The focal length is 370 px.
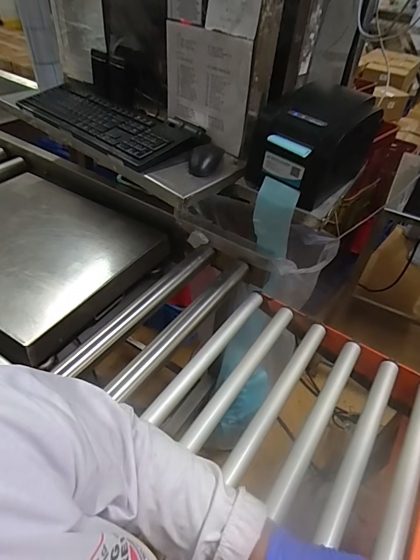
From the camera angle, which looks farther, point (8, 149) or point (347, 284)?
point (347, 284)

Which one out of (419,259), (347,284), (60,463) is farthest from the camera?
(419,259)

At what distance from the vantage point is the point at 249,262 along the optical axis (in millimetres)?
858

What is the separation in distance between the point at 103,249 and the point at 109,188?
0.237 metres

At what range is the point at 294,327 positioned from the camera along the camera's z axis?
0.785 metres

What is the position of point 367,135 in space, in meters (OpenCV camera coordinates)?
(0.281, -0.257, 0.653)

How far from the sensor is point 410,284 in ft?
6.893

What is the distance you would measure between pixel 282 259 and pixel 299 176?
0.846 feet

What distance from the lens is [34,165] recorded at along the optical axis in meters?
1.109

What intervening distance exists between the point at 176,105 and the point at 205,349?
542 mm

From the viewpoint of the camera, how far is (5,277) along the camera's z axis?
2.497 ft

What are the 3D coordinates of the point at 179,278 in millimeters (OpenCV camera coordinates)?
(-68, -4, 836)

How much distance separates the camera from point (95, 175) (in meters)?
1.036

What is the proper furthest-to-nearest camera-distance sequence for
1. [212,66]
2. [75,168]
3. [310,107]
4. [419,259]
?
[419,259] → [75,168] → [212,66] → [310,107]

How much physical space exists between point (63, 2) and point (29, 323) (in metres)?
0.754

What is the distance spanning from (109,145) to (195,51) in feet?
0.795

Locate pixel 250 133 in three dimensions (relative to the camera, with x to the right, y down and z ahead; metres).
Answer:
(0.079, -0.287, 0.721)

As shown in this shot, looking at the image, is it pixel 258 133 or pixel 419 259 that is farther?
pixel 419 259

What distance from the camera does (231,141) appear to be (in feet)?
2.526

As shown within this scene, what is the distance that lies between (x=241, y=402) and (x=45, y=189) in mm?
866

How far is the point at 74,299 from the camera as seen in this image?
2.387 ft

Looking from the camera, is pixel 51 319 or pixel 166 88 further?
pixel 166 88

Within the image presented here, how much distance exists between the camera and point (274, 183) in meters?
0.660
